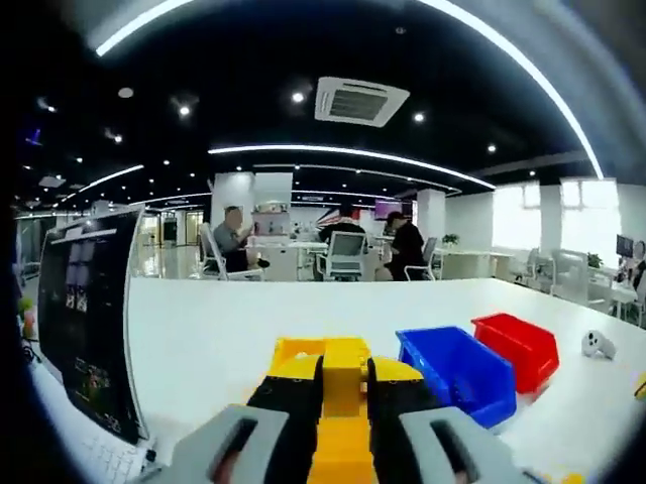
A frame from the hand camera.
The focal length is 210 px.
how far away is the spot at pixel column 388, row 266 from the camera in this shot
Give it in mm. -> around 2582mm
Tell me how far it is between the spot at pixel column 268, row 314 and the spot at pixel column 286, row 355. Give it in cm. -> around 31.1cm
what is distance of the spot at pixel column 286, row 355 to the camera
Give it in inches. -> around 9.4in
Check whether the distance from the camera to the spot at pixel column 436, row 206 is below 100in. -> no
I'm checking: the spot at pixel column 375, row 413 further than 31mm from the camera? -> yes
